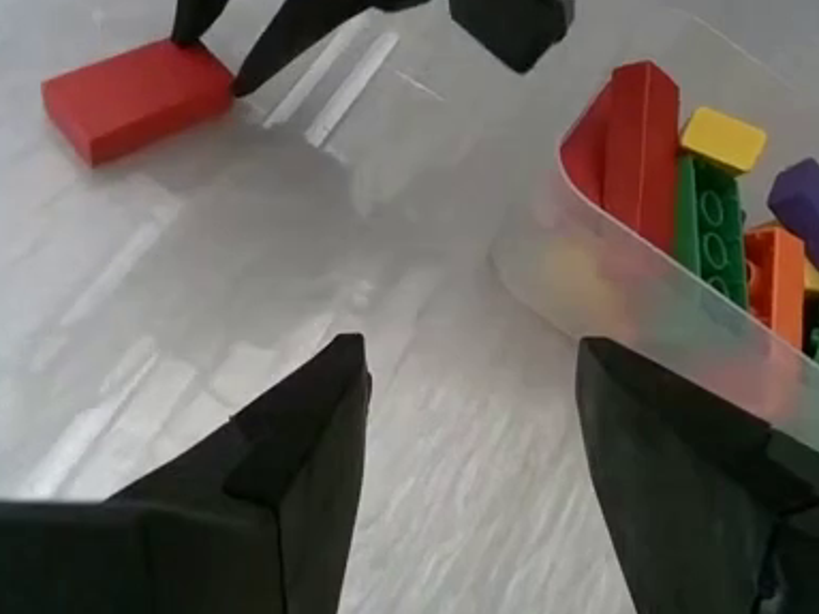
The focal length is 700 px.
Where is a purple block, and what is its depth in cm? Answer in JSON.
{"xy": [807, 204], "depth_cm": 25.0}
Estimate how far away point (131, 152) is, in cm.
24.9
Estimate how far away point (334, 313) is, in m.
0.243
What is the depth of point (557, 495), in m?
0.234
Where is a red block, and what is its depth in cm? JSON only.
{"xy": [142, 95], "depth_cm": 24.4}
